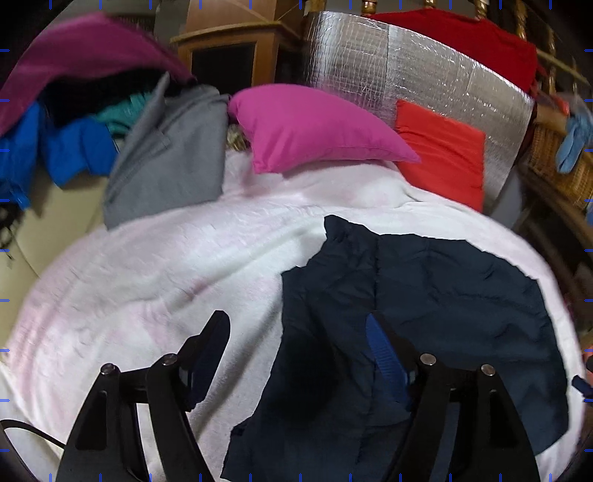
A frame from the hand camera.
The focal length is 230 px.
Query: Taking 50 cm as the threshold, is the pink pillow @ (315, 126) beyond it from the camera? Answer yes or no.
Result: No.
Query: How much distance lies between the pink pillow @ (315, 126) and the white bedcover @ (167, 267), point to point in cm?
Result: Around 32.5 cm.
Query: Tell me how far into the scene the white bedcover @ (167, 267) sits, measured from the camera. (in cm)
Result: Around 27.7 cm.
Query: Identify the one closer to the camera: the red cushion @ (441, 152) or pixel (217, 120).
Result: Pixel (217, 120).
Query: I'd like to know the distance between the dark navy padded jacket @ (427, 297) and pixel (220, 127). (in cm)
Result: Around 50.4 cm.
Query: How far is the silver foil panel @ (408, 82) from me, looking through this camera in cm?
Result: Around 60.4 cm.
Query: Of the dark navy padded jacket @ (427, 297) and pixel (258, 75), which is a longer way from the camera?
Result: Pixel (258, 75).
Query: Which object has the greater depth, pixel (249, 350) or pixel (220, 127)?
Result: Pixel (220, 127).
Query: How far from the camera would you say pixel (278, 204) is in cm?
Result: Around 43.2 cm.
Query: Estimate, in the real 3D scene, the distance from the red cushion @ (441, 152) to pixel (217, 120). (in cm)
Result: Around 72.1 cm.
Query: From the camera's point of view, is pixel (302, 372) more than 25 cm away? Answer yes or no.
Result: No.
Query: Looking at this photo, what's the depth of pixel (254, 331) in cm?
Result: Around 21.9 cm.
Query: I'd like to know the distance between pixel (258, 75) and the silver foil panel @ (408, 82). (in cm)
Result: Around 55.7 cm.
